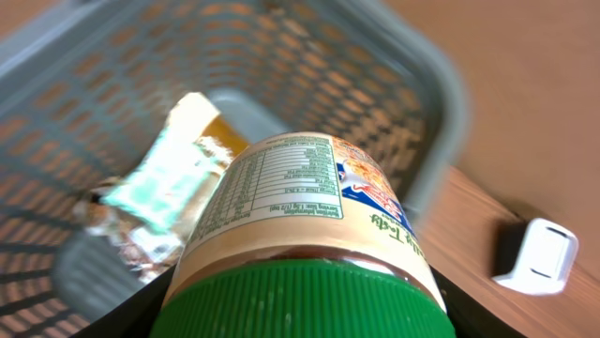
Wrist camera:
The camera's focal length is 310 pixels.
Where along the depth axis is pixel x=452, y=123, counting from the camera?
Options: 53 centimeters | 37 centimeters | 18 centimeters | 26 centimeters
26 centimeters

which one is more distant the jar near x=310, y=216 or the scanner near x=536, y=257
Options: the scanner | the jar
the scanner

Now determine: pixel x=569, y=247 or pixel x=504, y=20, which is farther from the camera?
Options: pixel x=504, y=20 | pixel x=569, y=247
pixel x=569, y=247

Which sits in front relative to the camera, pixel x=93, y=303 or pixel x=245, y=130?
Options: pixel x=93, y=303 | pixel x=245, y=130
pixel x=93, y=303

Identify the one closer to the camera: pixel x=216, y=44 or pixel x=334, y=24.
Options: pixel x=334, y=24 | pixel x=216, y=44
pixel x=334, y=24

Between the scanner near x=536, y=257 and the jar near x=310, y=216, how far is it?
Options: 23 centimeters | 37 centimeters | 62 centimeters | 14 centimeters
62 centimeters

